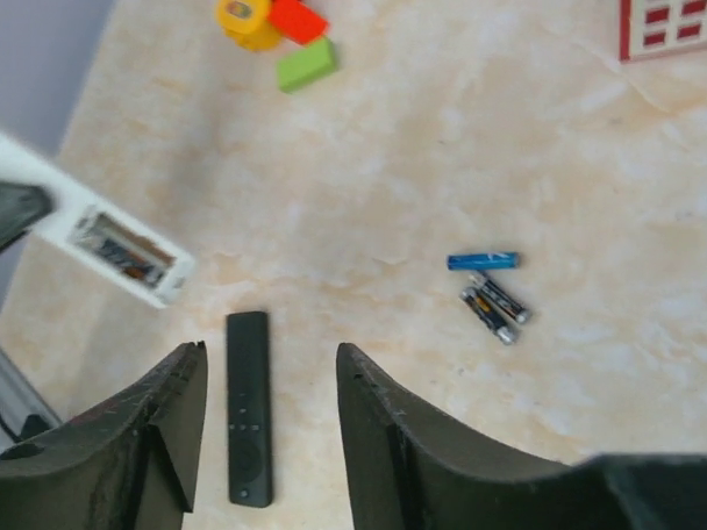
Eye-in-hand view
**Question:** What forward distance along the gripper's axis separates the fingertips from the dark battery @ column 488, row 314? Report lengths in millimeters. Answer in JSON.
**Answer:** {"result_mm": 104}

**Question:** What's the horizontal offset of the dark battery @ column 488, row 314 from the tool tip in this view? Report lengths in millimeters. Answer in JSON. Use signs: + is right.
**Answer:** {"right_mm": 132}

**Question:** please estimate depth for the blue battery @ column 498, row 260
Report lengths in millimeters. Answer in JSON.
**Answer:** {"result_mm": 309}

